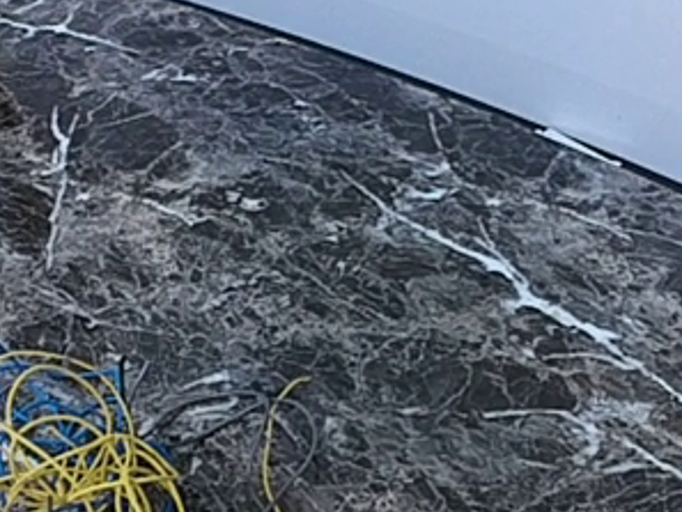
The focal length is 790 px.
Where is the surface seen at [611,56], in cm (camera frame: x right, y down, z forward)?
(17.8, -13.5, 49.2)

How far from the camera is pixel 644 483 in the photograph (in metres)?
0.329

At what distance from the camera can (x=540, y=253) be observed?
43.8cm

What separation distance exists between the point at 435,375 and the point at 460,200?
5.21 inches

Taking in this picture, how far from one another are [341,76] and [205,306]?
9.25 inches

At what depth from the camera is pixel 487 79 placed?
564 millimetres

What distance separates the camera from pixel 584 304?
16.08 inches

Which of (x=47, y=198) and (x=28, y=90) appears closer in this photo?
(x=47, y=198)

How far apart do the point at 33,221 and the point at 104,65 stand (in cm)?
18.2

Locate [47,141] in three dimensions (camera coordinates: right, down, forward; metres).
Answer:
(-0.205, -0.080, 0.521)

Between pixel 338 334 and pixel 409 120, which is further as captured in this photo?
pixel 409 120

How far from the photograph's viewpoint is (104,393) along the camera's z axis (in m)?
0.370

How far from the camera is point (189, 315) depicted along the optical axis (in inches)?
15.98

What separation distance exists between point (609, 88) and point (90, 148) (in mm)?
353

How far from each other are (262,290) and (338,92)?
0.195 meters

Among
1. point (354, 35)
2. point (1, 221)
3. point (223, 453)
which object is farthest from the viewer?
point (354, 35)

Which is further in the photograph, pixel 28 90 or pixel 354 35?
pixel 354 35

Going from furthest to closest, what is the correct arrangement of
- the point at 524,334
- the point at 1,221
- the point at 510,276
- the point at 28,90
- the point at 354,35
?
the point at 354,35
the point at 28,90
the point at 1,221
the point at 510,276
the point at 524,334

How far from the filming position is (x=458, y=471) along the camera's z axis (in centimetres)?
33.8

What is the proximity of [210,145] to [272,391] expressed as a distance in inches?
7.95

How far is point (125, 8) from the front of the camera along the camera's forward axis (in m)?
0.665

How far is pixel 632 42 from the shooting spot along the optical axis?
477mm

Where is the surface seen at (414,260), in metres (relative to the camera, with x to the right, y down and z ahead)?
(0.040, 0.003, 0.433)
